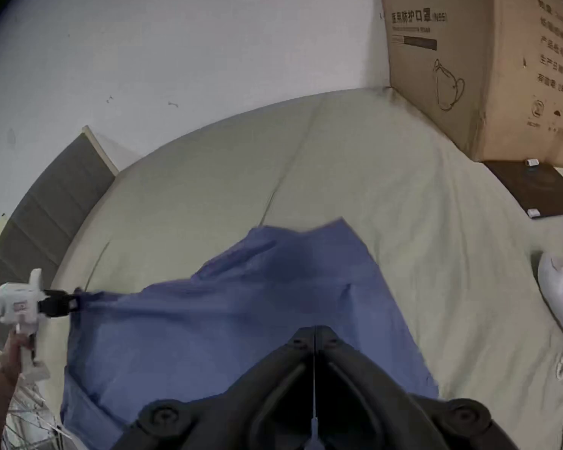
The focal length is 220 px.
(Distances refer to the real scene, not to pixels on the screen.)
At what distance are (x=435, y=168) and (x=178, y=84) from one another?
3.253ft

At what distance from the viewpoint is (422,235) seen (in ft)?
0.766

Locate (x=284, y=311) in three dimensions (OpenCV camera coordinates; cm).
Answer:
(0.2, 9.9, 23.6)

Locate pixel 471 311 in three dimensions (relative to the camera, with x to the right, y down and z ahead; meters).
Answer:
(0.199, 0.090, 0.153)

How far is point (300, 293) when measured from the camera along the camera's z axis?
0.243 meters

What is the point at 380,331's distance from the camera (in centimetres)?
18.0

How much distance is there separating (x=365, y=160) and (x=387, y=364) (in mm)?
336

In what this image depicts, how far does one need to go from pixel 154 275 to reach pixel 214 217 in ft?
0.495

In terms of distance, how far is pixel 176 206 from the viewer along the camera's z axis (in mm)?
465

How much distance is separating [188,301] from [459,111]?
614 mm

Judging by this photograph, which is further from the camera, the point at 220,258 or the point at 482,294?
the point at 220,258

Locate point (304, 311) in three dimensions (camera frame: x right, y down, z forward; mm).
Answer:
(24, 96, 227)

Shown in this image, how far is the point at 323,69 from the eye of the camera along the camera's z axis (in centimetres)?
69.8

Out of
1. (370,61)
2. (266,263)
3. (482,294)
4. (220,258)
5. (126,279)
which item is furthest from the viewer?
(370,61)

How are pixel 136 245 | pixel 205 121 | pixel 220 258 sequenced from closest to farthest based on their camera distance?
pixel 220 258
pixel 136 245
pixel 205 121

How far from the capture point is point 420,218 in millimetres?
250

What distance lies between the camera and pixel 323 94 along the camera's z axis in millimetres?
746

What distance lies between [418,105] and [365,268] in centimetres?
57.7

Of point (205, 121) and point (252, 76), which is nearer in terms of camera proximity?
point (252, 76)

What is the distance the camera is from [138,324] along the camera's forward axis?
28.9 cm

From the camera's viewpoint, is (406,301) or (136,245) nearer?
(406,301)

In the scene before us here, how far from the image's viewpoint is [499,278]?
0.159 meters

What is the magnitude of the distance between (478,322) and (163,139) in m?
1.259
